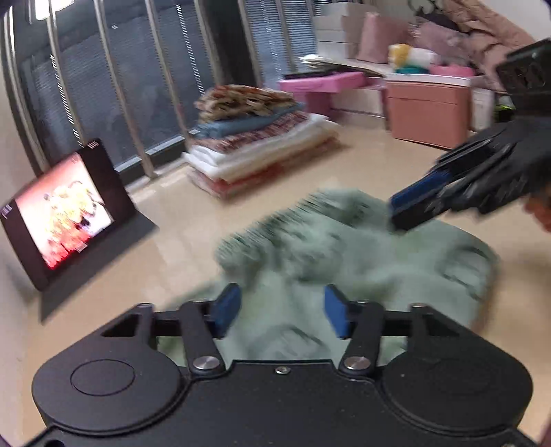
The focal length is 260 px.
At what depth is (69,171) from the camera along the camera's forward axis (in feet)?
1.24

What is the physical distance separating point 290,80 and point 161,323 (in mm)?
731

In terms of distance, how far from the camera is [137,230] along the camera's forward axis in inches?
16.40

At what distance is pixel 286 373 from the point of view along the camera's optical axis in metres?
0.06

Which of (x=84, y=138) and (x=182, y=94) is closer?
(x=84, y=138)

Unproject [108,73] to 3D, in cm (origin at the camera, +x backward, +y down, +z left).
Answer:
(-45.2, -38.9, 43.8)

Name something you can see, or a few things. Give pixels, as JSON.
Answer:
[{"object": "tablet", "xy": [58, 213]}, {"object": "crumpled pale green garment", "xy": [344, 261]}]

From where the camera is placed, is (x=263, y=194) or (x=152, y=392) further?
(x=263, y=194)

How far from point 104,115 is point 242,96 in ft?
1.30

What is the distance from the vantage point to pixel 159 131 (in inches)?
24.10

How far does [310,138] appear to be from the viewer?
46.6 centimetres

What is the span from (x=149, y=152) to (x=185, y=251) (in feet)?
1.43

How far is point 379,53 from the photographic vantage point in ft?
1.76

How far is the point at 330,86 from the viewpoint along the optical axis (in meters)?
0.56

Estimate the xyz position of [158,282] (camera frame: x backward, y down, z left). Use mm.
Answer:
(-296, 70, 157)

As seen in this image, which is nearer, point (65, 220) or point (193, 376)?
point (193, 376)

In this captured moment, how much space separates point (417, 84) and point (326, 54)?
1.334 feet

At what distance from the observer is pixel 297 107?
1.572ft
